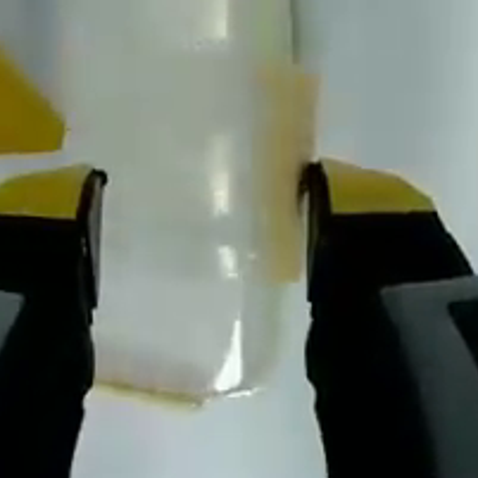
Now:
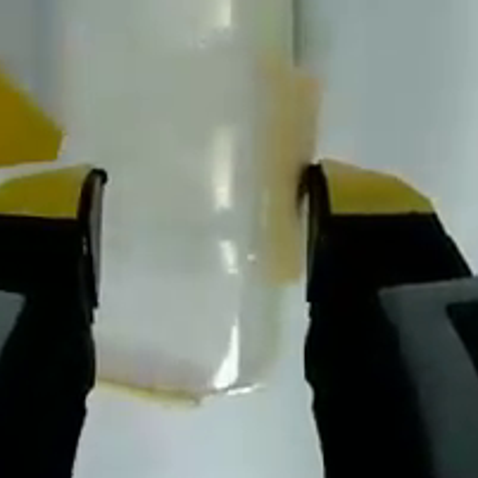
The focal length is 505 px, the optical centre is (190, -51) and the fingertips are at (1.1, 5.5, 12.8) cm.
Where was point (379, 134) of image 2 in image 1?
[376, 132]
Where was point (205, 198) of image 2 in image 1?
[204, 202]
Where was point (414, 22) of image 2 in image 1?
[397, 25]
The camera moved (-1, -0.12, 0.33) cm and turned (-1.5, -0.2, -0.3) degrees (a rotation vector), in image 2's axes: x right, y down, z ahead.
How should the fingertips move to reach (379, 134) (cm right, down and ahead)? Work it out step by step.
Same point in image 1: (376, 132)
Lens distortion: too large to triangulate
Estimated depth ≈ 17.8 cm
Right of the camera ≈ 7.4 cm
Down from the camera ≈ 7.3 cm
From the fingertips = (right, down, depth) - fingertips = (7.4, 7.3, 17.8) - (1.1, 5.5, 12.8) = (6.3, 1.8, 5.0) cm
If I closed now, would that point be between the fingertips? no
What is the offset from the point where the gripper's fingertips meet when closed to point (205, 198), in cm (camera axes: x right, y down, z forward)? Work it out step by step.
Same point in image 1: (204, 202)
Lens distortion: too large to triangulate
Estimated depth ≈ 19.1 cm
Right of the camera ≈ 0.6 cm
Down from the camera ≈ 10.4 cm
From the fingertips = (right, down, depth) - fingertips = (0.6, 10.4, 19.1) - (1.1, 5.5, 12.8) = (-0.5, 4.9, 6.3) cm
If I closed now, would that point be between the fingertips? no
